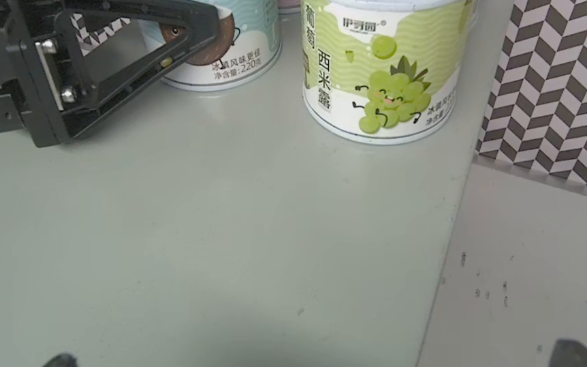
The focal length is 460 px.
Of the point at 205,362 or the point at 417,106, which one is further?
the point at 417,106

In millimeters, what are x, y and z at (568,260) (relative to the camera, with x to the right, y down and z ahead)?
(308, 75, 537)

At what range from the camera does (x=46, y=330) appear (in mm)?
149

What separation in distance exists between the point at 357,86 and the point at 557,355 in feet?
0.372

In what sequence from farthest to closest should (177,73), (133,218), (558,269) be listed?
(558,269) → (177,73) → (133,218)

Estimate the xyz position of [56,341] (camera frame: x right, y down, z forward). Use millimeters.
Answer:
(-73, 44, 146)

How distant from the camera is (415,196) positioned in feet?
0.601

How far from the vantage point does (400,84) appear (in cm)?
18.0

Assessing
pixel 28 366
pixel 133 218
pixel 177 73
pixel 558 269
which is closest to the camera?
pixel 28 366

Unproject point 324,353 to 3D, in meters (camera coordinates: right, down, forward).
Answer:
(0.009, 0.046, 0.146)

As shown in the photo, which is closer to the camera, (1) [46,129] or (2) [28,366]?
(2) [28,366]

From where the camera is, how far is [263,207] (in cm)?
17.9

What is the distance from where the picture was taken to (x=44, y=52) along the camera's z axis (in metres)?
0.173

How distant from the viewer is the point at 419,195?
0.183m

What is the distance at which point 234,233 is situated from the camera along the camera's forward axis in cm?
17.1

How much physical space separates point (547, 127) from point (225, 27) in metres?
0.529

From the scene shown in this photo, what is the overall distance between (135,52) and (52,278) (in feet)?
0.365

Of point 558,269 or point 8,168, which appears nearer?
point 8,168

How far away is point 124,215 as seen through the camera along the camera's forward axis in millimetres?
175

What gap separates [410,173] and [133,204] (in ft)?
0.367

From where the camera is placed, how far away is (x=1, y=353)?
14.4 cm

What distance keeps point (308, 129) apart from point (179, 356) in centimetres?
10.3

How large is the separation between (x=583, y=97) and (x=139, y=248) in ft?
1.865
